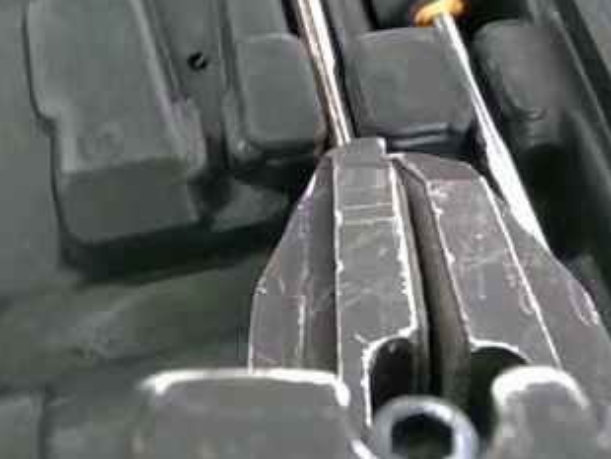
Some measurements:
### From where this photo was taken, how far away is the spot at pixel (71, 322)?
The estimated depth of the spot at pixel (71, 322) from the camera is 12.0 centimeters.

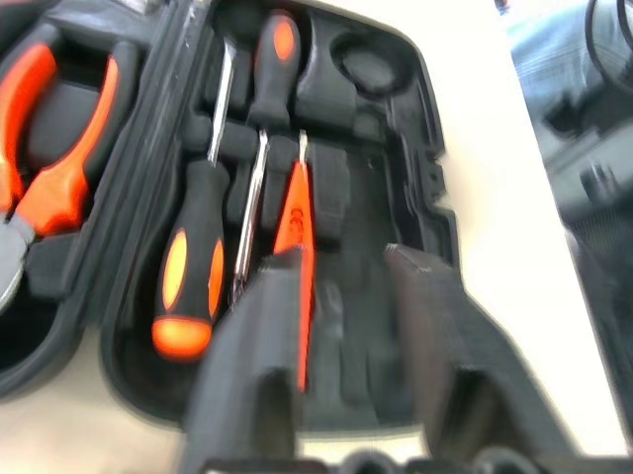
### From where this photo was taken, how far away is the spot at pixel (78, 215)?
The estimated depth of the spot at pixel (78, 215) from the camera is 15.0 centimeters.

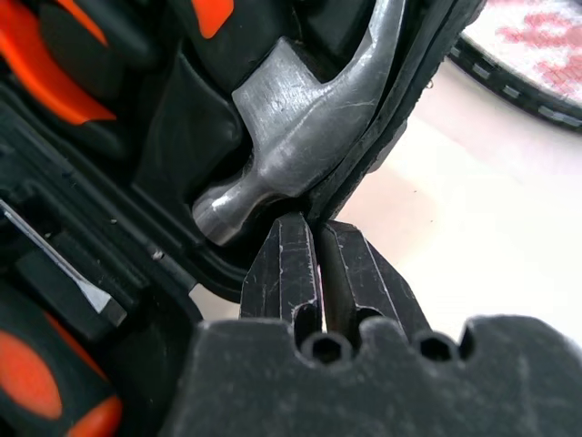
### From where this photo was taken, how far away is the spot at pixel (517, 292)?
The estimated depth of the spot at pixel (517, 292) from the camera is 19.4 centimeters.

